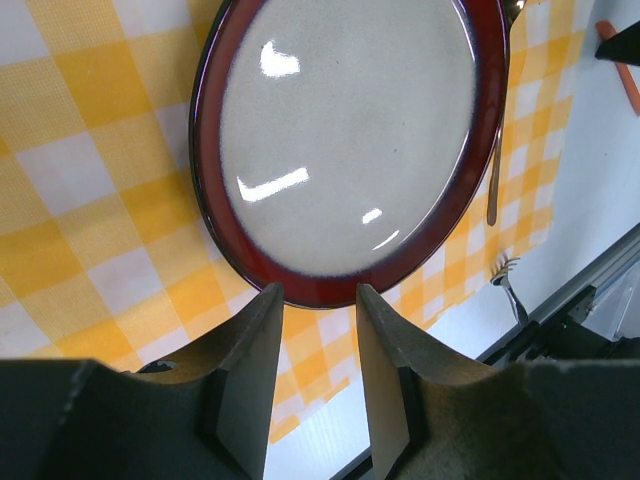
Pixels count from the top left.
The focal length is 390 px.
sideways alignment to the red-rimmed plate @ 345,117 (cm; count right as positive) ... +1.3
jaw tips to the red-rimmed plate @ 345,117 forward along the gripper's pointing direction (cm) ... 9.5
